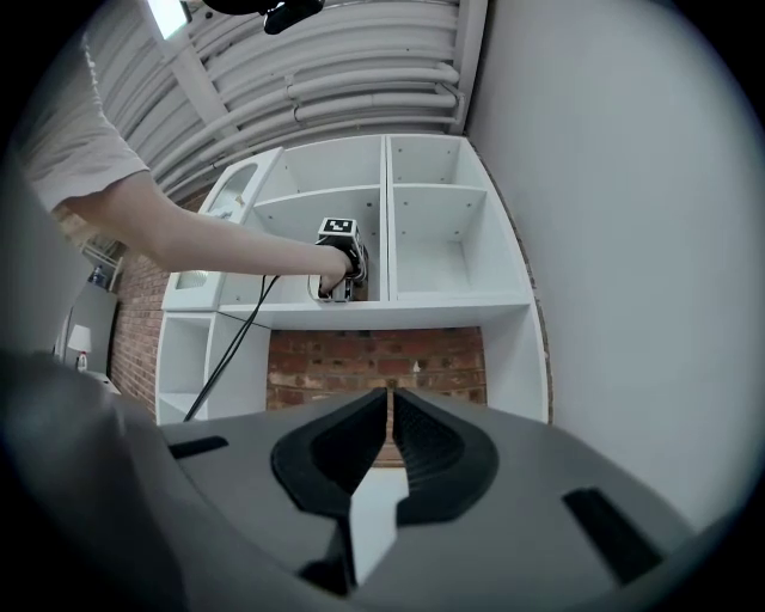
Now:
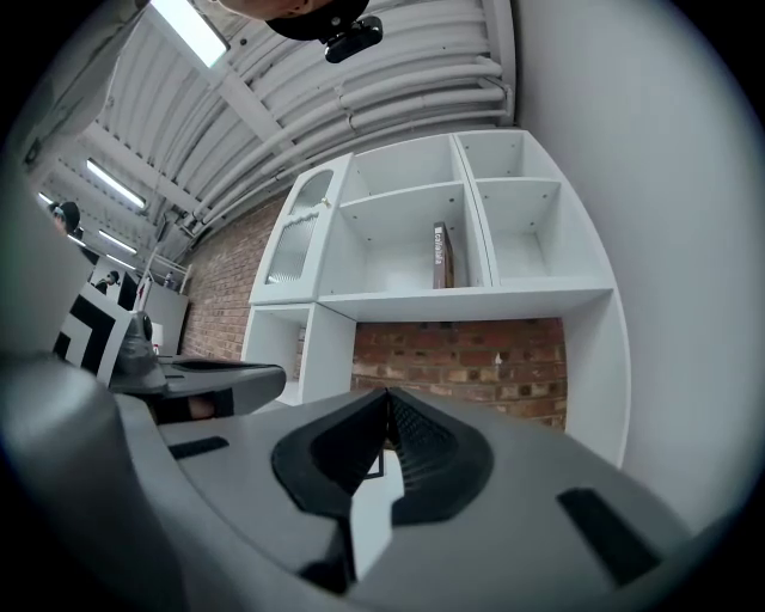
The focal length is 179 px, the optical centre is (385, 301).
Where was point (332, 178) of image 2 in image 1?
[255, 173]
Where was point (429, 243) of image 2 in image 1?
hidden
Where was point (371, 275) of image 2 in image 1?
[289, 279]
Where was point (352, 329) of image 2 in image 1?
[265, 337]
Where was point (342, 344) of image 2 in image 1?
[255, 354]
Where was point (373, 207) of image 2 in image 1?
[289, 208]
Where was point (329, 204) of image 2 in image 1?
[243, 203]
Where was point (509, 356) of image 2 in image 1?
[428, 364]
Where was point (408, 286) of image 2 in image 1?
hidden
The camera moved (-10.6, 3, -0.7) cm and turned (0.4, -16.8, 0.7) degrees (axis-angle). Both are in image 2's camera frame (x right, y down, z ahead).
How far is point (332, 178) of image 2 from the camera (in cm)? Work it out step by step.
Same point in image 1: (255, 173)
Lens distortion: too large to triangulate
Depth by eye ≈ 59.7 cm
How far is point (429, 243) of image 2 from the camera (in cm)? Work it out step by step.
Same point in image 1: hidden, so can't triangulate
Depth by eye ≈ 67.2 cm
